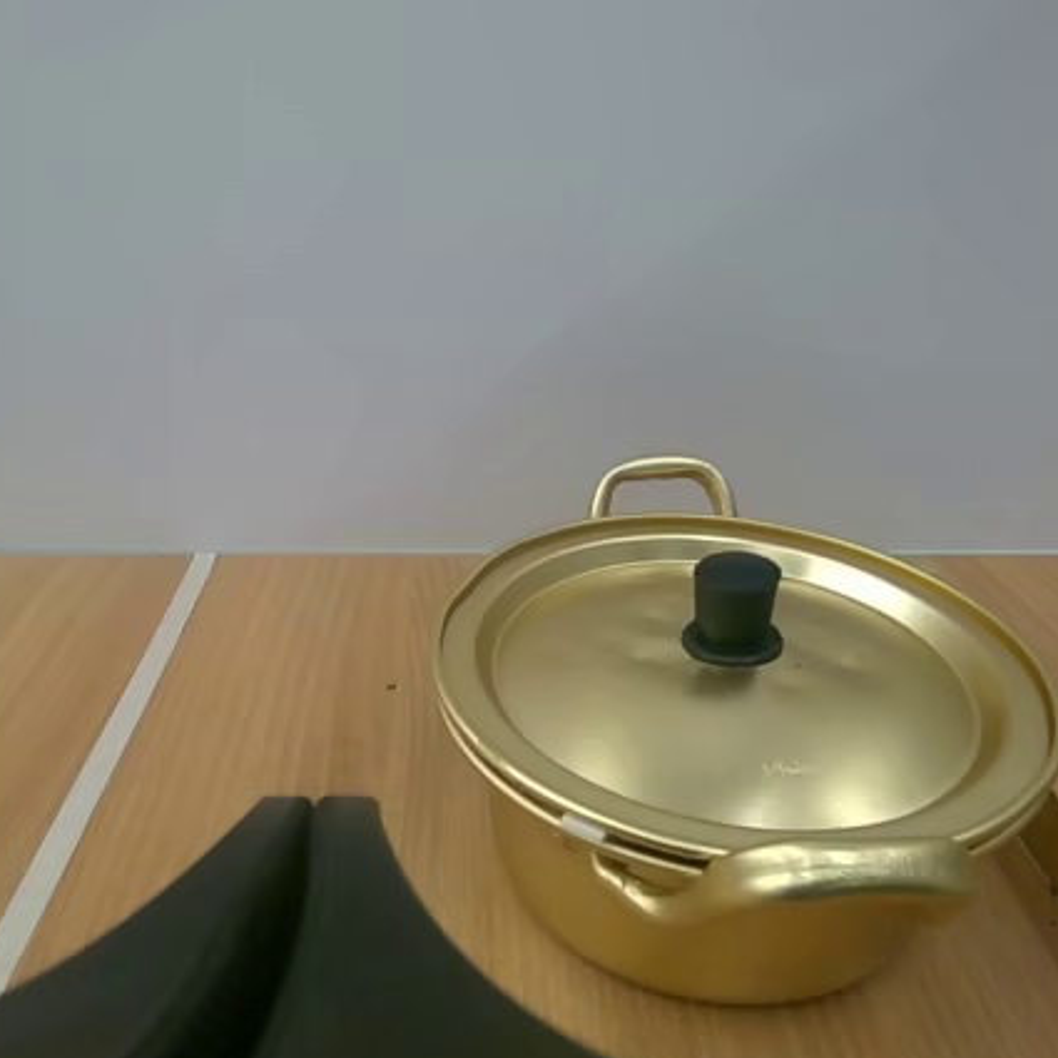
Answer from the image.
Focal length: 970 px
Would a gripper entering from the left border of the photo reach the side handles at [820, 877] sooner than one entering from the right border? no
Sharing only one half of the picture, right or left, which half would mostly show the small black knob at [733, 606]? right
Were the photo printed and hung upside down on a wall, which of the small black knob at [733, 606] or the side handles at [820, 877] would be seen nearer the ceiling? the side handles
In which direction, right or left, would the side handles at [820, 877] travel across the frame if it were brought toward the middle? left
